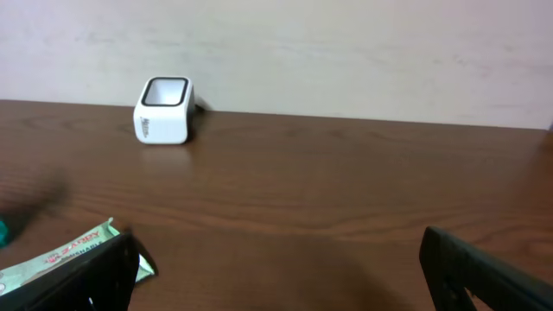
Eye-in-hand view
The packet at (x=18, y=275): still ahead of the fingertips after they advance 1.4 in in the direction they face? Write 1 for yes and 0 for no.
1
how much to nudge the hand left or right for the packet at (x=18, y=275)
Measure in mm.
205 left
